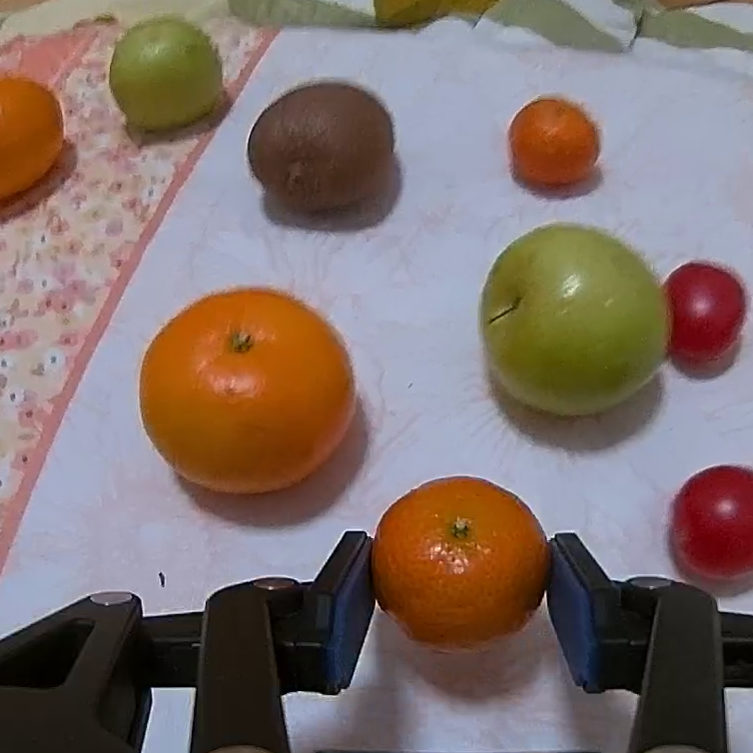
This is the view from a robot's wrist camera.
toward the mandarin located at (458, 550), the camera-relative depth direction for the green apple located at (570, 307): closer
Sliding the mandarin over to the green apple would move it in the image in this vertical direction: up.
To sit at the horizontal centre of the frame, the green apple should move left.
